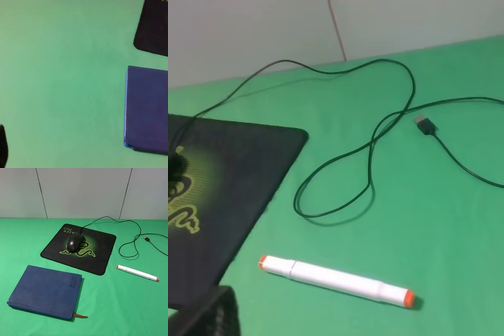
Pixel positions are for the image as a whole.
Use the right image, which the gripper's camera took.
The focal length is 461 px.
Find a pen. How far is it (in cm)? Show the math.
Pixel: (335, 281)
Opposite edges: (258, 262), (415, 300)
Span in the image = sqrt((415 - 258)^2 + (300 - 262)^2) = 162 px
Real span: about 15.5 cm
Depth = focal length * real span / span in the image = 461 * 15.5 / 162 = 44.1 cm
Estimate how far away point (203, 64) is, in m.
0.69
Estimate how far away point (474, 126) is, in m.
0.56
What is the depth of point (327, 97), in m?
0.64
